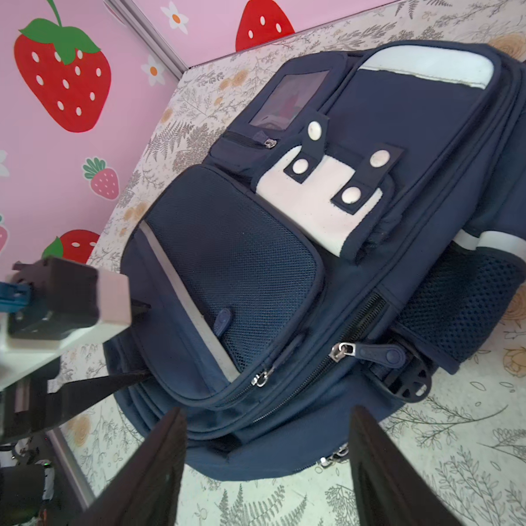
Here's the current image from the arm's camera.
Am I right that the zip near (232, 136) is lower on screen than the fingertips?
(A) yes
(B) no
B
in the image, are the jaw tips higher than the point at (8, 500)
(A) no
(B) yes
B
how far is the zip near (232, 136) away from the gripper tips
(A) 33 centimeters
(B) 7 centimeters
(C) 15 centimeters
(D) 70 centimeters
A
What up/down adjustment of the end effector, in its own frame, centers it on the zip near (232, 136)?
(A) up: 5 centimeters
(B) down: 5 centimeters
A
